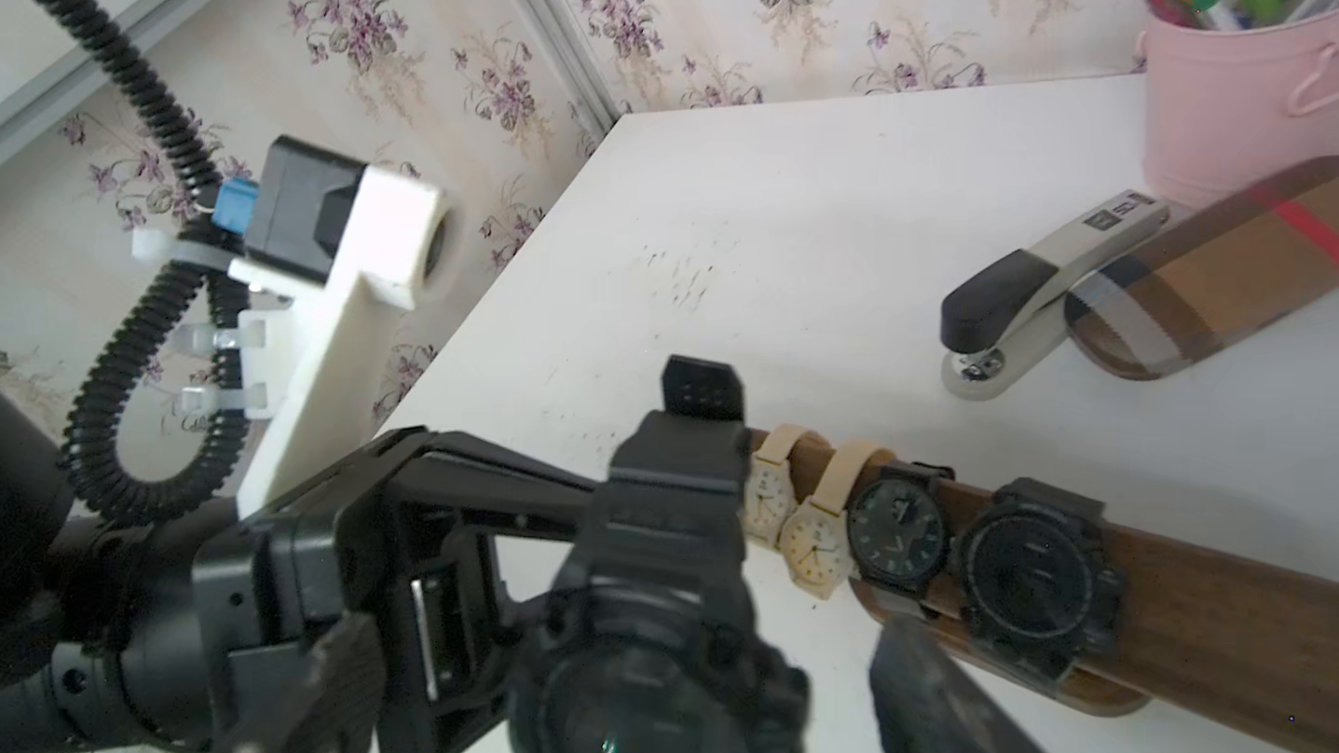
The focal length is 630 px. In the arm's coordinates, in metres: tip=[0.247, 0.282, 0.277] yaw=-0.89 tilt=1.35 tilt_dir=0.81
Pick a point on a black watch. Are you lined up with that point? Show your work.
Black watch: pixel (634, 716)
Where the gripper would land, going straight down: (640, 668)
Offset right in the picture ≈ -0.005 m
Offset up in the picture ≈ -0.004 m
Picture right, in the arm's axes = (cos(yaw), sin(yaw)) = (cos(-0.89), sin(-0.89)) = (0.629, -0.777)
Picture up, in the arm's axes = (-sin(yaw), cos(yaw)) = (0.777, 0.629)
Move = offset right * picture right + offset up * picture up = -0.005 * (0.629, -0.777) + (-0.004) * (0.777, 0.629) = (-0.006, 0.001) m
Goal = tip + move = (0.247, 0.282) + (-0.006, 0.001) = (0.241, 0.283) m
Length of the move = sqrt((-0.006)^2 + 0.001^2) = 0.006 m
Lined up (within 0.02 m)? 0.006 < 0.02, so yes
